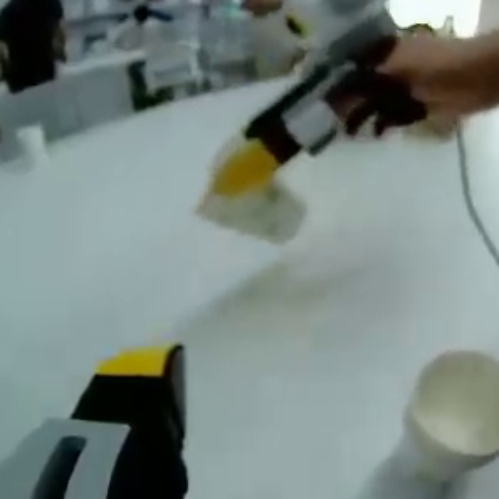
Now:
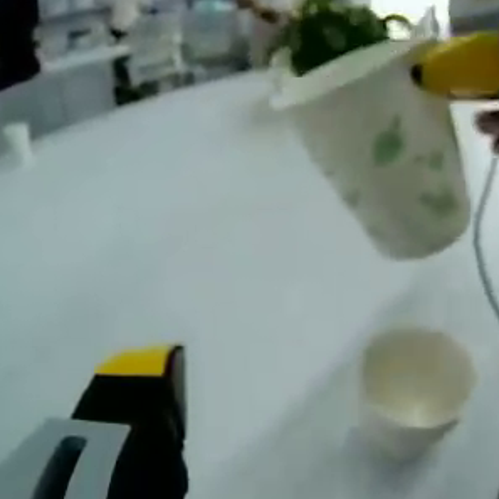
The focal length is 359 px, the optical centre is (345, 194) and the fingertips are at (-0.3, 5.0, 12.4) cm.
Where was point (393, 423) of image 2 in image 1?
[439, 448]
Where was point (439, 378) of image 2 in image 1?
[491, 405]
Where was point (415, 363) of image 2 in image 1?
[467, 389]
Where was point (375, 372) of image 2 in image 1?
[425, 397]
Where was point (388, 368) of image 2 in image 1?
[438, 393]
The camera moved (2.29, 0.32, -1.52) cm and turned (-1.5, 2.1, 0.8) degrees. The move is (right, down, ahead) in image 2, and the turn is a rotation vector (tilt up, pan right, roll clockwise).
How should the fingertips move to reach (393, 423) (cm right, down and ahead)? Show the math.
Match in image 1: (439, 448)
Lens distortion: too large to triangulate
Depth by eye ≈ 17.1 cm
Right of the camera ≈ 2.7 cm
Down from the camera ≈ 12.9 cm
Offset = (right, down, depth) - fingertips = (2.7, 12.9, 17.1) - (-0.3, 5.0, 12.4) = (3.0, 7.9, 4.7) cm
Is that point where the fingertips would close? no
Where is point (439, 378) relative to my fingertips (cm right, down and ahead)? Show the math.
Match in image 1: (491, 405)
Lens distortion: too large to triangulate
Depth by eye ≈ 19.7 cm
Right of the camera ≈ 5.8 cm
Down from the camera ≈ 11.5 cm
Offset = (right, down, depth) - fingertips = (5.8, 11.5, 19.7) - (-0.3, 5.0, 12.4) = (6.1, 6.5, 7.3) cm
Is that point where the fingertips would close? no
